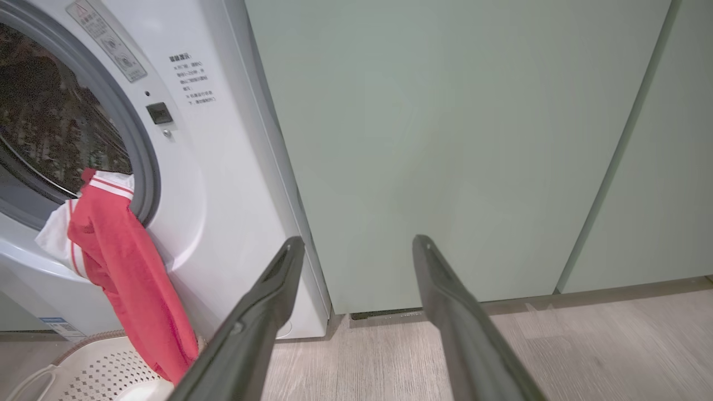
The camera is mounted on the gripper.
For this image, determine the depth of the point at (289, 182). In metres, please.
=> approx. 0.375 metres
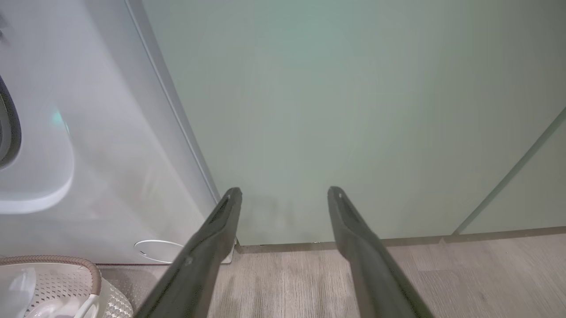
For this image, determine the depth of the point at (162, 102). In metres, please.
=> approx. 0.215 metres
